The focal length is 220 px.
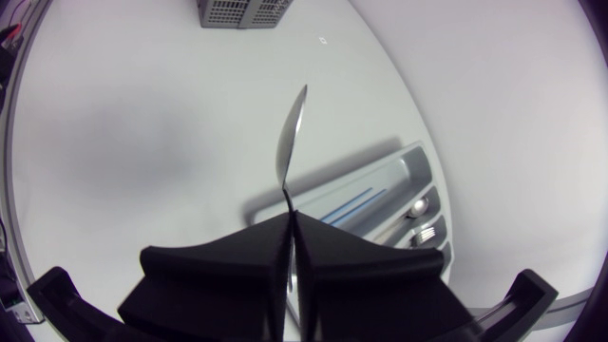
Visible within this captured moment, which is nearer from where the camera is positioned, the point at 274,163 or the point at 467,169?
the point at 274,163

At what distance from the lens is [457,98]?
0.444 m

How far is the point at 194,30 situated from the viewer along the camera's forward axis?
0.274 m

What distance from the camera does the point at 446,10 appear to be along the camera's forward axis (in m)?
0.359

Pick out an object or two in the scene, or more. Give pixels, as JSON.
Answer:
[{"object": "slim silver utensil", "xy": [290, 142]}]

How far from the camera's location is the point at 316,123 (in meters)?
0.333

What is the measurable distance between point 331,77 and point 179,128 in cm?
28.4

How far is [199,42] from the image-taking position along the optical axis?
0.896ft

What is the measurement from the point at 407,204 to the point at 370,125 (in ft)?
0.555

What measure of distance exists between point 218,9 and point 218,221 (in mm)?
300

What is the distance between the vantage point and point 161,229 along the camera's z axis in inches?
7.56

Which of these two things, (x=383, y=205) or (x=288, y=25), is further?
(x=288, y=25)

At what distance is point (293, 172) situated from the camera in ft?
0.949

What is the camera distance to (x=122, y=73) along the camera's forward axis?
205 millimetres

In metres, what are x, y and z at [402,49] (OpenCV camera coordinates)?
(0.316, -0.327, 0.522)

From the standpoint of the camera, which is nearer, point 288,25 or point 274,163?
point 274,163

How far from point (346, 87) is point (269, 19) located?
0.196 metres

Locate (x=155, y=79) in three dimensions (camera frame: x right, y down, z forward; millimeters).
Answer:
(-186, -107, 228)
